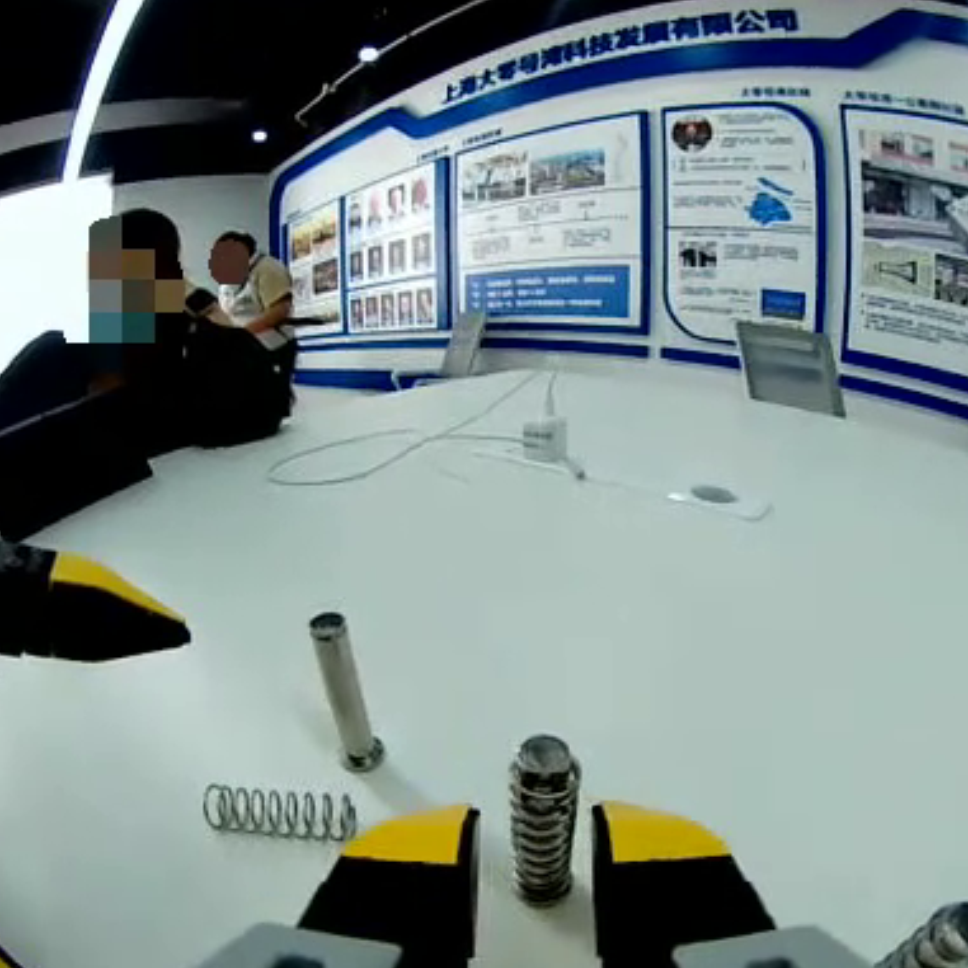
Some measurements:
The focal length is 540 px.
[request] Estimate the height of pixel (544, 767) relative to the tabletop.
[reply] Approximately 57 mm.
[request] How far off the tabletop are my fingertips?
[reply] Approximately 32 mm.
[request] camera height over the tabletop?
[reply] Approximately 143 mm.
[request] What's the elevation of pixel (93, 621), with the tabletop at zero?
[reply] Approximately 77 mm.
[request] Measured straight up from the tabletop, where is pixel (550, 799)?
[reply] Approximately 49 mm.
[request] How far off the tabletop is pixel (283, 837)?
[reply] Approximately 0 mm.
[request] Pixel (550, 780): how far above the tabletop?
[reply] Approximately 55 mm.
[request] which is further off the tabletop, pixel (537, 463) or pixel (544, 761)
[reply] Pixel (544, 761).
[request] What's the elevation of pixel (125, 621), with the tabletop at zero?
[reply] Approximately 74 mm.
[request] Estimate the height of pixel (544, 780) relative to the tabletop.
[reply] Approximately 55 mm.
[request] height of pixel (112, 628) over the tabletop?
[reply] Approximately 73 mm.
